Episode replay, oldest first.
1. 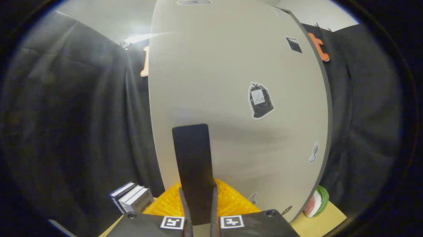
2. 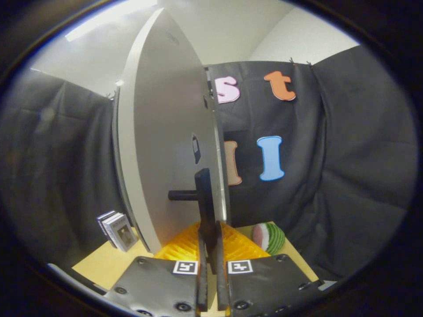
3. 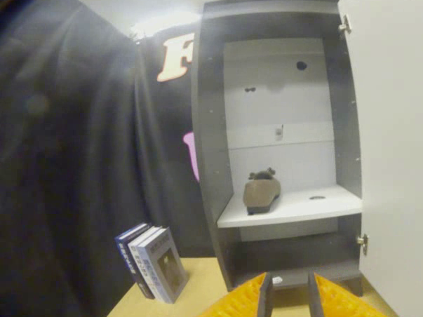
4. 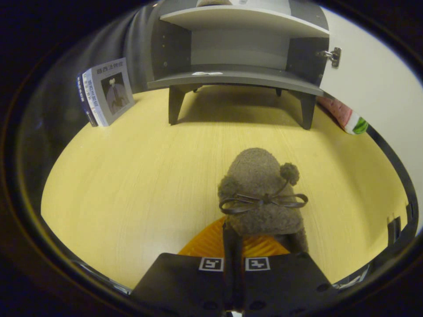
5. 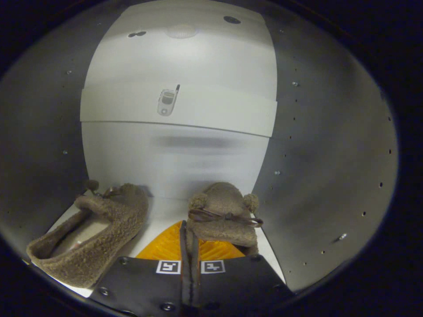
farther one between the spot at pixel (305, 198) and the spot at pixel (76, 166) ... The spot at pixel (76, 166).
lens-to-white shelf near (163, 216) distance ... 8.3 inches.
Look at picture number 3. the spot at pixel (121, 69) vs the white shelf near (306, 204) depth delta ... 22.0 inches.
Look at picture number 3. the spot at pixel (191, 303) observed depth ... 23.6 inches.
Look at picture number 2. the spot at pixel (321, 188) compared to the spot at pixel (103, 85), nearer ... The spot at pixel (321, 188).
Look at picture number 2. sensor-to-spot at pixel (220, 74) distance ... 32.8 inches.
